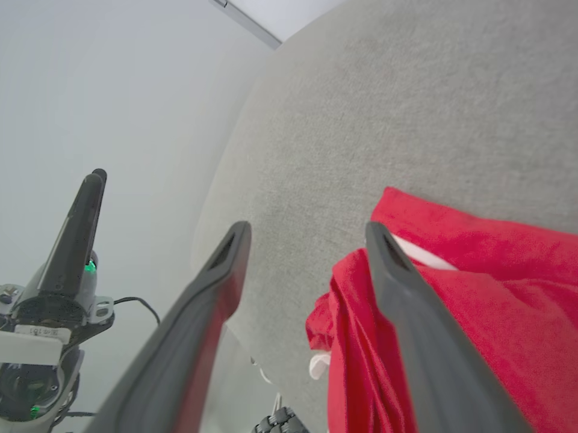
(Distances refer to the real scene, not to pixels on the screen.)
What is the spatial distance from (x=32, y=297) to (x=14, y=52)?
69.5 cm

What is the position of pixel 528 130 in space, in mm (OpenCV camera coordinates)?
(136, -49, 157)

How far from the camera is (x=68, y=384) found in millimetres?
225

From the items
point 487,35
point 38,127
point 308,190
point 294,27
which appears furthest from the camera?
point 294,27

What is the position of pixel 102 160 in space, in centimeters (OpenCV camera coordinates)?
(-43.9, -13.4, 70.7)

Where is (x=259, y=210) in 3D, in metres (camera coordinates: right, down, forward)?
(-0.038, -0.009, 0.381)

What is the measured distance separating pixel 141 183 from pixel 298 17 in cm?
57.4

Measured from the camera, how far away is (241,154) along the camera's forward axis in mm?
503

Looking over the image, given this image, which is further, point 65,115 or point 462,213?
point 65,115

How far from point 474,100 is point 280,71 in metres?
0.383

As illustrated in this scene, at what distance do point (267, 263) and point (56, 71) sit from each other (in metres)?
0.679

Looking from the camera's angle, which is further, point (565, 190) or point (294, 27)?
point (294, 27)

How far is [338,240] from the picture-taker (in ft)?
0.824

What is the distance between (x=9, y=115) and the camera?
615mm

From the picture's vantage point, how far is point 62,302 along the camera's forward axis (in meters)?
0.199

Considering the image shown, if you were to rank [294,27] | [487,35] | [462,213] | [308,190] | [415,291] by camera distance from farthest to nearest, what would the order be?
[294,27] > [308,190] > [487,35] > [462,213] > [415,291]

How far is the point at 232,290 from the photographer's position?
8.6cm

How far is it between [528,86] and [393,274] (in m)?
0.171

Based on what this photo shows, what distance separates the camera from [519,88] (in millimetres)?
168

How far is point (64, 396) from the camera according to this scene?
0.223m

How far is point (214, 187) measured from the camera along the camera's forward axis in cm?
56.0

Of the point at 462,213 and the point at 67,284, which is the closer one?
the point at 462,213

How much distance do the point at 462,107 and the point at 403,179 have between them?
0.203ft
